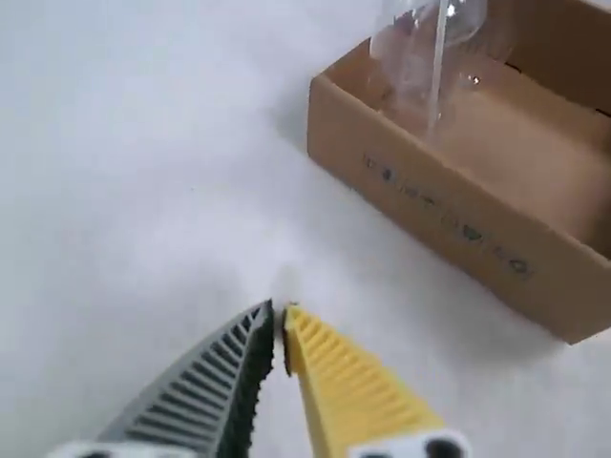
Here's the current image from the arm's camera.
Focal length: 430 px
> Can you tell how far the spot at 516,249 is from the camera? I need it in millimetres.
162 millimeters
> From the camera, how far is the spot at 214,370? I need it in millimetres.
96 millimeters
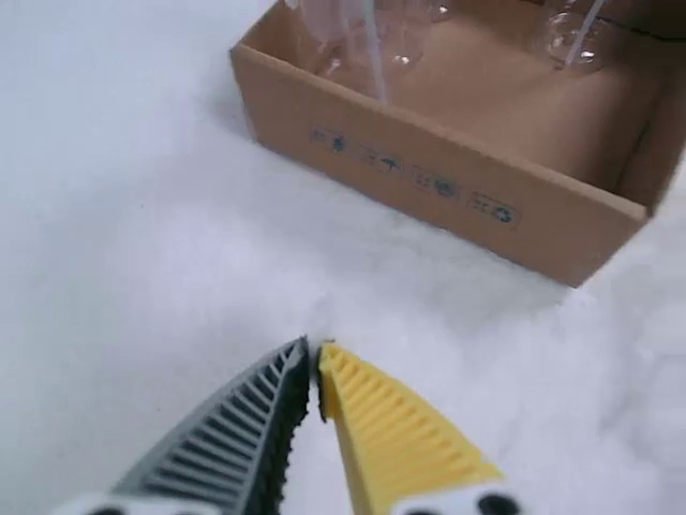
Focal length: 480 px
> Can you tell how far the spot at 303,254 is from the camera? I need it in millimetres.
190 millimeters
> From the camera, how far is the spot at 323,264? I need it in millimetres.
188 millimeters
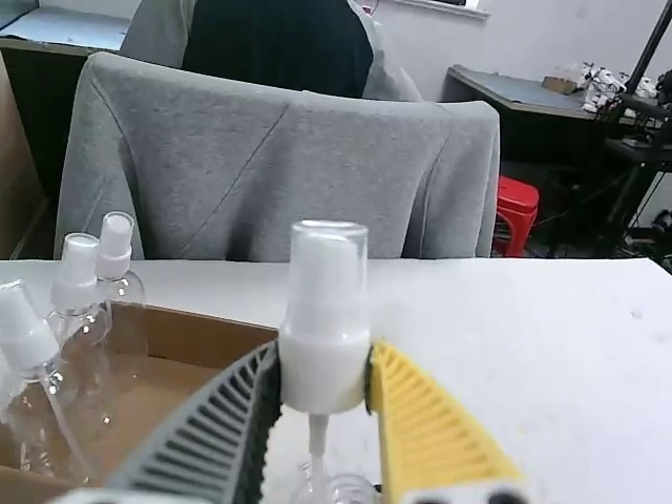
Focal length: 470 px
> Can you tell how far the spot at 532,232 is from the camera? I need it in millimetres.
2260 millimeters
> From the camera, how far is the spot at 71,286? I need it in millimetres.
271 millimeters
